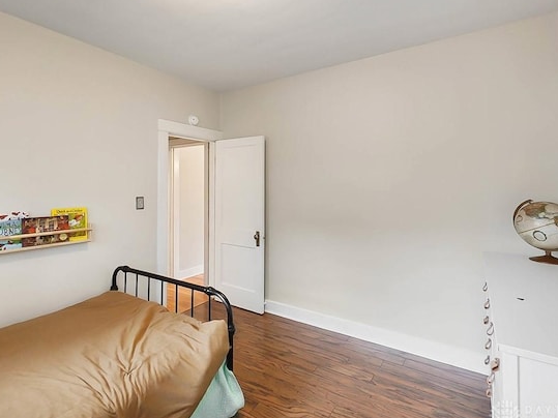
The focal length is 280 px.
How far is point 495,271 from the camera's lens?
1651 mm

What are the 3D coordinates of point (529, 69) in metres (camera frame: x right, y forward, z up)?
(1.76, 2.03, 0.98)

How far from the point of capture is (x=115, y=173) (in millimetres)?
2514

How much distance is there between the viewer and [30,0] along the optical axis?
5.78 ft

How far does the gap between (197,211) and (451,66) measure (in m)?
3.92

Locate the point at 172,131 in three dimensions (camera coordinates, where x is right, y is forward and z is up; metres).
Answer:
(-1.13, 2.96, 0.82)

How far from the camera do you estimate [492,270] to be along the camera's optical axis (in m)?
1.68

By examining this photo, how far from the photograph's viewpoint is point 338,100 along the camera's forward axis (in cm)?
279

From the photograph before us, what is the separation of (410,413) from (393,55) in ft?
8.98

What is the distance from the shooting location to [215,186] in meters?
3.55

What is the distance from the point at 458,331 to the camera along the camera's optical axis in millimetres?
2319

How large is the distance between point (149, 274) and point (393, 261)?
212 cm

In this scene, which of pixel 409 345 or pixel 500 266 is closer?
pixel 500 266

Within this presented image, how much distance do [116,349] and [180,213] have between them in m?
3.11

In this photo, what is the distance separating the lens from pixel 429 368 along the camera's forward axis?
229 cm

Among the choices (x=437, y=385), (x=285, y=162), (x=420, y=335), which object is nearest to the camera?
(x=437, y=385)

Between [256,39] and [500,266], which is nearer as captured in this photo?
[500,266]

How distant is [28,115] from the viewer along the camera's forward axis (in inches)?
78.2

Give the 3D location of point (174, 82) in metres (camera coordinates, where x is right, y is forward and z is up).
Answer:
(-1.12, 2.99, 1.35)

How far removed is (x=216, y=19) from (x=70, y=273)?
2.23m

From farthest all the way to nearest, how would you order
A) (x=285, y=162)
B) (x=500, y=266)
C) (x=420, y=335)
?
(x=285, y=162) > (x=420, y=335) > (x=500, y=266)

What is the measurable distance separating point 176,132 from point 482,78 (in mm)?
2774

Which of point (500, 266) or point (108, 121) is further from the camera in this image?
point (108, 121)
